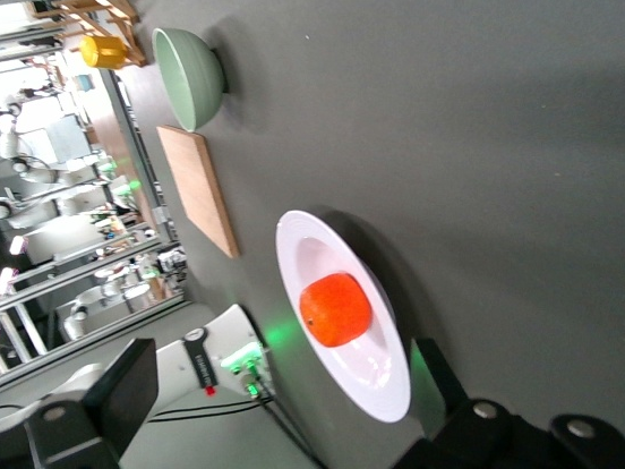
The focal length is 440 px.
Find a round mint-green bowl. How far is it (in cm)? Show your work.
Position in the image: (191, 71)
Opposite edges: (177, 30), (207, 121)
Apparent span = sqrt((207 - 177)^2 + (121 - 30)^2) = 96 px
Real span: about 11.3 cm
Depth = focal length * real span / apparent span = 440 * 11.3 / 96 = 51.8 cm
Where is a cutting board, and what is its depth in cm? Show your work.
Position in the image: (186, 151)
Opposite edges: (179, 130), (218, 247)
Apparent span = sqrt((218 - 179)^2 + (247 - 130)^2) = 123 px
Real span: about 24.6 cm
Depth = focal length * real span / apparent span = 440 * 24.6 / 123 = 88.0 cm
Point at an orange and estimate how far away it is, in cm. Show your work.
Position in the image: (335, 307)
Opposite edges: (319, 279), (350, 340)
Apparent span = sqrt((350 - 319)^2 + (340 - 279)^2) = 68 px
Real span: about 6.2 cm
Depth = focal length * real span / apparent span = 440 * 6.2 / 68 = 40.1 cm
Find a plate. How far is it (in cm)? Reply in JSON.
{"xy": [370, 367], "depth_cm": 43.7}
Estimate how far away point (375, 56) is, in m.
0.294
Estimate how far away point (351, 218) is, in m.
0.400
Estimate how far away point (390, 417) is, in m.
0.401
